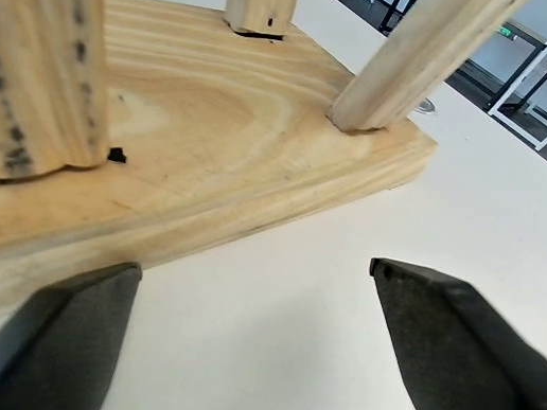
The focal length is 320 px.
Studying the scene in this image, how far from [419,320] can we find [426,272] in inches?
0.48

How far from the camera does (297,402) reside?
9.3 centimetres

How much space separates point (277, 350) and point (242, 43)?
0.556 feet

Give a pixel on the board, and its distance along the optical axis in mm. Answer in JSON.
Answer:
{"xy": [196, 155], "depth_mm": 111}

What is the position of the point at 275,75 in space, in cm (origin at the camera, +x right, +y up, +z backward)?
(0.1, 6.8, -17.6)

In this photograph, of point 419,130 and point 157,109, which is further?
point 419,130

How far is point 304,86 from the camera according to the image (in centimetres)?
18.0

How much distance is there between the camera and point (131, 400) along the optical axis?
0.08m

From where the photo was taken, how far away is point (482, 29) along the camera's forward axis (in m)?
0.13

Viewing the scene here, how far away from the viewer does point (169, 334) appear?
0.10m

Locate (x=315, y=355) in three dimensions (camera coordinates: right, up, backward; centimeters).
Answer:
(1.4, -5.0, -10.4)

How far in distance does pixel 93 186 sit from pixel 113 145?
0.77 inches

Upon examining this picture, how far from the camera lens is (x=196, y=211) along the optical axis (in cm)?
10.1

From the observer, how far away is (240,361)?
0.312 feet

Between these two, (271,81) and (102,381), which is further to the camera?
(271,81)

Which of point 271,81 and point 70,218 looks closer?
point 70,218

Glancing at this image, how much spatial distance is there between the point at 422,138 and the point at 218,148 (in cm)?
12.8

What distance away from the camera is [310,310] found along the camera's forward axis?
11.6cm
